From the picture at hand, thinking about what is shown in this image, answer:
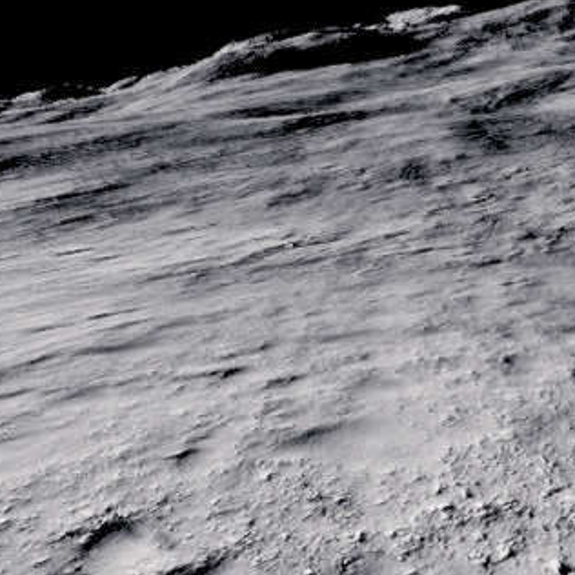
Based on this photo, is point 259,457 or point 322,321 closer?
point 259,457

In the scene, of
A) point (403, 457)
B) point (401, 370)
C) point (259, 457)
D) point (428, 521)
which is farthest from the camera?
point (401, 370)

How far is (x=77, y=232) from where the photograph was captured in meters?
30.6

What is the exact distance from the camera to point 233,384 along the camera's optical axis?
8240mm

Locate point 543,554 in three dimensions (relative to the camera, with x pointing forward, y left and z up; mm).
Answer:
(3764, -1789, -1865)

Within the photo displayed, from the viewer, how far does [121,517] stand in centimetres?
499

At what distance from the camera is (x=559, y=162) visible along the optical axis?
104 feet

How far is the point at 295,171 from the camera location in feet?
131

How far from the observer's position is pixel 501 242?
60.3 ft

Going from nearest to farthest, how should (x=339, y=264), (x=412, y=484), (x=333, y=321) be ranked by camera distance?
1. (x=412, y=484)
2. (x=333, y=321)
3. (x=339, y=264)

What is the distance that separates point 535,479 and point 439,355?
391cm

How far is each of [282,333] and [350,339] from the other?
55.3 inches

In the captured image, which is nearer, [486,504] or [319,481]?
[486,504]

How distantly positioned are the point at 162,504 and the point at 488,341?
6083mm

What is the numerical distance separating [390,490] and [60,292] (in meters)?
15.1

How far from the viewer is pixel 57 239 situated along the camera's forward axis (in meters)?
29.3

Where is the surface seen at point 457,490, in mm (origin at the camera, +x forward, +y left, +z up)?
(4745, -1470, -1751)

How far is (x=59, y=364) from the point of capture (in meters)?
10.3

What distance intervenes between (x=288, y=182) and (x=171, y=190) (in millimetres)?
8153

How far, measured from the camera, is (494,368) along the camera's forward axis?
7804mm

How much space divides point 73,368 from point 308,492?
617 cm

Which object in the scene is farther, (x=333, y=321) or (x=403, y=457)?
(x=333, y=321)

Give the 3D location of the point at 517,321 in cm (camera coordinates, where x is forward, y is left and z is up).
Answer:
(1027, -422, -64)
